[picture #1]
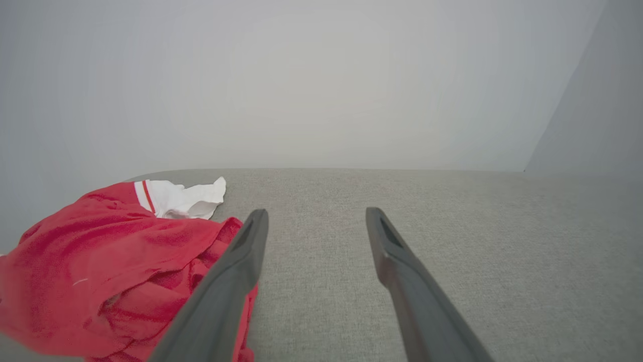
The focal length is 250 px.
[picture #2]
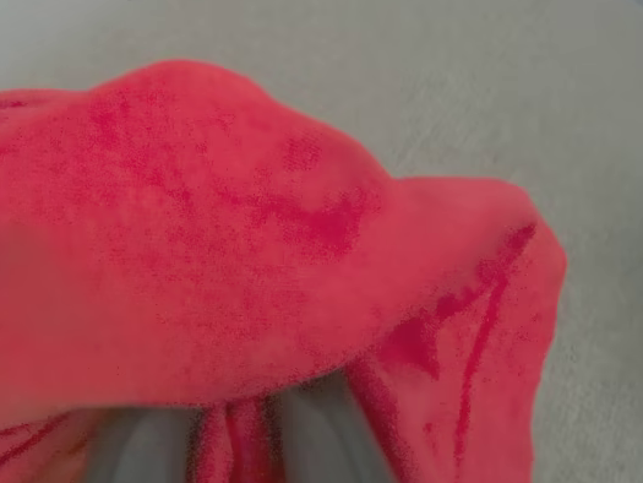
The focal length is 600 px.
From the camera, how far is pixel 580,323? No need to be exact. Looking through the camera, pixel 580,323 is about 0.31 m away.
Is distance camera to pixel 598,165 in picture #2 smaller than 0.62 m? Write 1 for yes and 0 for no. 1
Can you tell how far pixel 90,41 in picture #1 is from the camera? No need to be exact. From the look of it, pixel 90,41 in picture #1 is 0.46 m from the camera.
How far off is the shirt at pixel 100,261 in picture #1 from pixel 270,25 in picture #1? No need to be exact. From pixel 270,25 in picture #1 to the shirt at pixel 100,261 in picture #1 it is 0.48 m.
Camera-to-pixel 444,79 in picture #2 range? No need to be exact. From the look of it, pixel 444,79 in picture #2 is 0.41 m from the camera.
